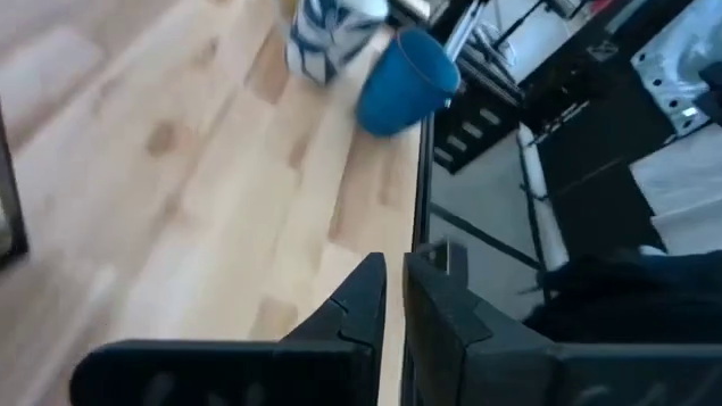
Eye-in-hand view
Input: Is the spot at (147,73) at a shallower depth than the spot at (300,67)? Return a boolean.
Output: True
